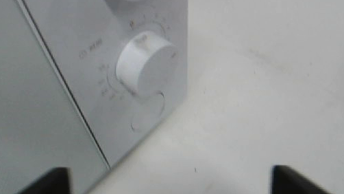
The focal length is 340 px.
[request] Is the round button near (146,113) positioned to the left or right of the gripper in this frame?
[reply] left
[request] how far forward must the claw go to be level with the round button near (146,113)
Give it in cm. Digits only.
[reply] 14.7
